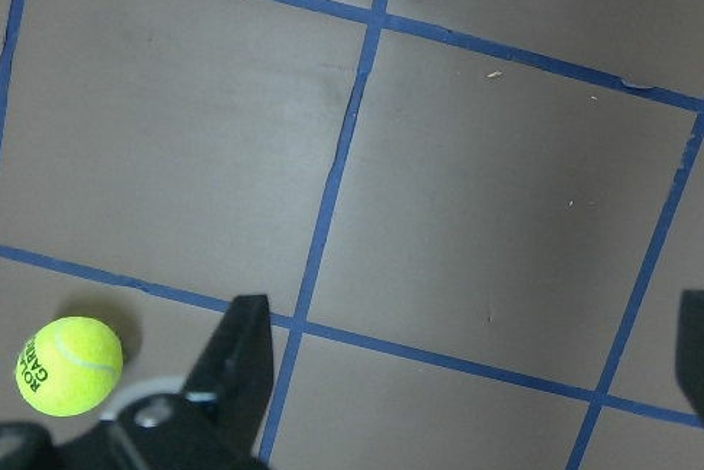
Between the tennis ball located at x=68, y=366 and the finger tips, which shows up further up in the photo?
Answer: The finger tips
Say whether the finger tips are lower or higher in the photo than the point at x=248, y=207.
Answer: Lower
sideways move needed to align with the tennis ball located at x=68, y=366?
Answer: Left by 0.257 m
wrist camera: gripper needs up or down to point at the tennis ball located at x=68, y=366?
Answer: Down
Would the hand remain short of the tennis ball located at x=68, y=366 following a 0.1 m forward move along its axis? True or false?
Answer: True
